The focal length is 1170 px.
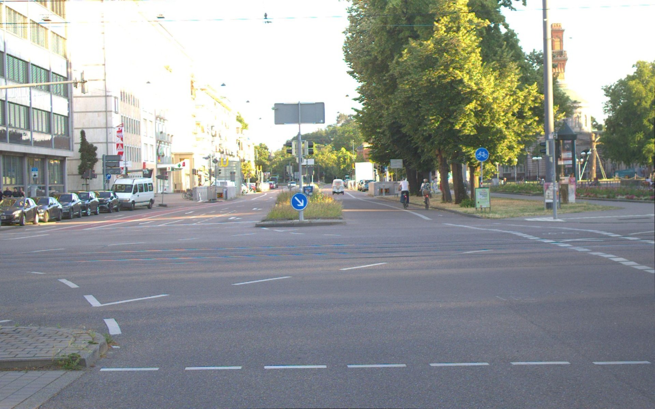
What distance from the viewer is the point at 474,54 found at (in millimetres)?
57865

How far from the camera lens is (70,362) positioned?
32.3 feet

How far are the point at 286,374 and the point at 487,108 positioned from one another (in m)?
47.7

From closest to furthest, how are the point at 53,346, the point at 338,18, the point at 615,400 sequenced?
the point at 615,400
the point at 53,346
the point at 338,18

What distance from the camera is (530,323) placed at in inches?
511

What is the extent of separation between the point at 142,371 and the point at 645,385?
413 cm

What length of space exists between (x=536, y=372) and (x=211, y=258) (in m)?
14.7

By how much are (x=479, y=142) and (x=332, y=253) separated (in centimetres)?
3666

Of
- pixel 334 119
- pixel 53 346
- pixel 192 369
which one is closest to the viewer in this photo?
pixel 192 369

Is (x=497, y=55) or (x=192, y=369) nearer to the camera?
(x=192, y=369)

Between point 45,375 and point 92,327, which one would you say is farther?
point 92,327

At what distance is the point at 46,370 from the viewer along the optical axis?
32.1ft

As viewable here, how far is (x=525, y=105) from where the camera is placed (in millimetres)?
59150

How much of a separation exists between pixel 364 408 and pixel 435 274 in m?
10.7

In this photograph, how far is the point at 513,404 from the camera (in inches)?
331

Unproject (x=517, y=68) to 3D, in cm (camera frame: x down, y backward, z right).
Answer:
(-675, -6033, 991)

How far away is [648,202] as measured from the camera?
185 ft

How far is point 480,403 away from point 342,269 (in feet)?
38.4

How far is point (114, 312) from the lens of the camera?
47.3ft

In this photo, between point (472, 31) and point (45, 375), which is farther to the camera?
point (472, 31)

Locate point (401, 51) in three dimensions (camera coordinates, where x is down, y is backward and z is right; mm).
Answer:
(-9116, -72187, 4700)

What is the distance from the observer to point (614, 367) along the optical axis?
10.0m

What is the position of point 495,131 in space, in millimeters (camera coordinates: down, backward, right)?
(-3445, -59055, 8575)
